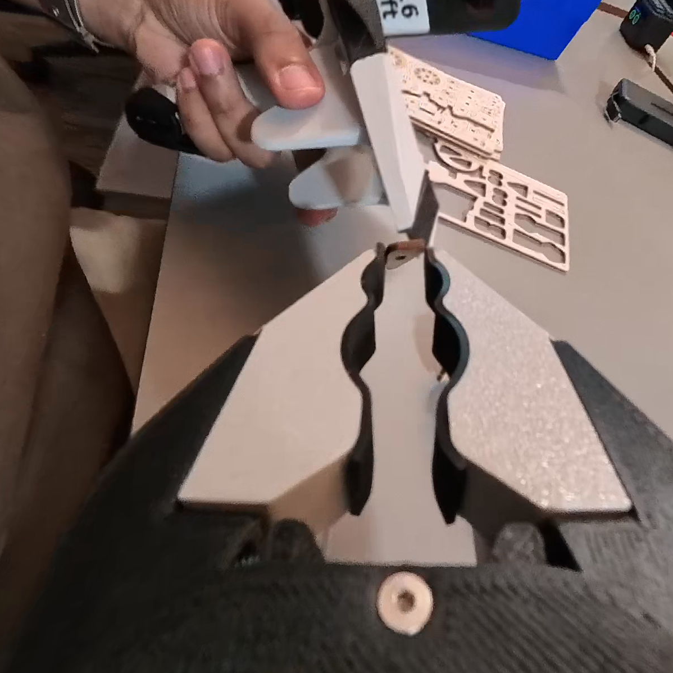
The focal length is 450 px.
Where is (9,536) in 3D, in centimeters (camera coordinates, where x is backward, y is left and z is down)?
(-16.9, 9.9, 6.1)

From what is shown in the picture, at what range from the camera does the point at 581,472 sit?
0.065 meters

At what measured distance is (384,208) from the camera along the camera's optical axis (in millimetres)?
282

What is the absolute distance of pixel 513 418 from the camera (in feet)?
0.244

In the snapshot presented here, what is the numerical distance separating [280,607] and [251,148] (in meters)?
0.192

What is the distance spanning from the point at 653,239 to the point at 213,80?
0.345m

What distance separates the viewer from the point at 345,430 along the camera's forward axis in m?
0.077

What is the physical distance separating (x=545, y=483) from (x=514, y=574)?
17 mm

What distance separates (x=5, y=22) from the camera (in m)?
1.318

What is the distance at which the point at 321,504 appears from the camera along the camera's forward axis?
73 millimetres

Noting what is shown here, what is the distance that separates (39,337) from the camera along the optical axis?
182 mm

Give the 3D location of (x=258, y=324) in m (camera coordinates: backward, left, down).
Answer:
(-0.223, 0.034, -0.007)

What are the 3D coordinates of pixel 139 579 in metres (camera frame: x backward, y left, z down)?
(-0.063, 0.023, 0.029)

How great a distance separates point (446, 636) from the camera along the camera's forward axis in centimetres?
4.9

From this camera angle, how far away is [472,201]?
0.999 ft
